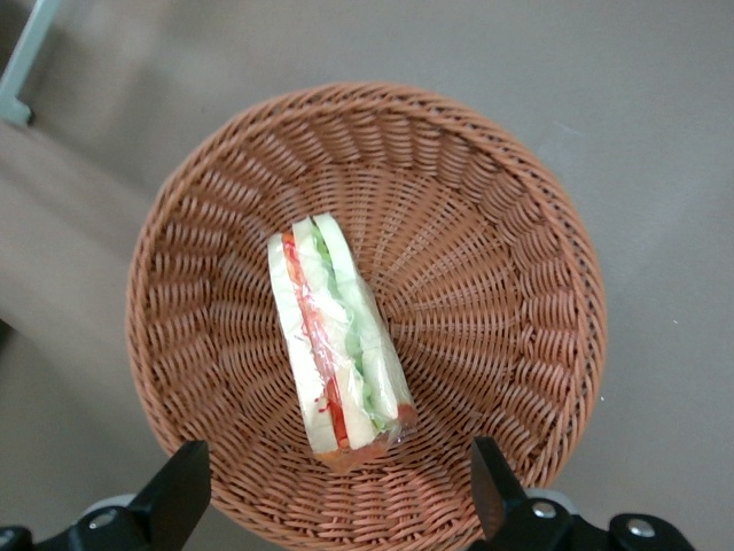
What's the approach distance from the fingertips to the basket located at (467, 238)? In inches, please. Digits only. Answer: 6
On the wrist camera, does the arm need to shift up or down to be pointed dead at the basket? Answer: up
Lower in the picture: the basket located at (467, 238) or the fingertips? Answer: the fingertips
